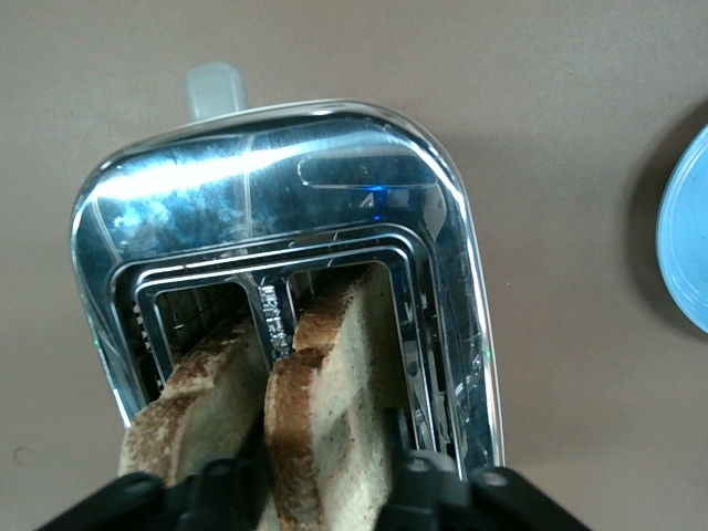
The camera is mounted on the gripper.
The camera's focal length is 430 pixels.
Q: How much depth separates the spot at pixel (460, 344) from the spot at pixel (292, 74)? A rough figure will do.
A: Around 147 mm, I think.
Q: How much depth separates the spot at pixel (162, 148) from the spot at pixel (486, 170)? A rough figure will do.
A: Around 164 mm, I think.
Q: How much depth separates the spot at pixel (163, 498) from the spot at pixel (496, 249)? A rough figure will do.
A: Around 212 mm, I think.
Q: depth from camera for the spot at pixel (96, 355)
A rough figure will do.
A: I'd say 378 mm.
